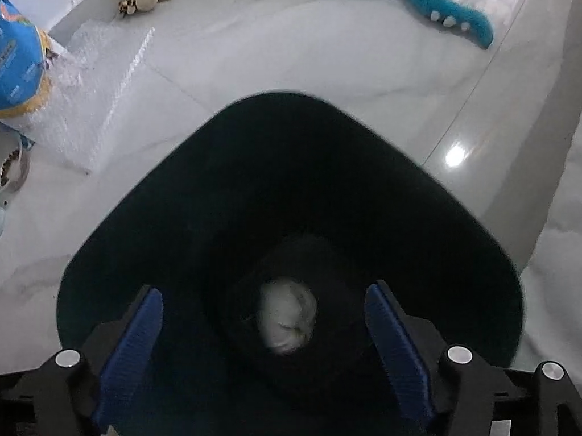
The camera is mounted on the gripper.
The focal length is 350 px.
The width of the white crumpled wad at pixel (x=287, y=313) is 66 millimetres.
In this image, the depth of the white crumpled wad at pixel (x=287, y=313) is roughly 383 millimetres.
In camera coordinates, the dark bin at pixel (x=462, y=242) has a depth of 167 millimetres.
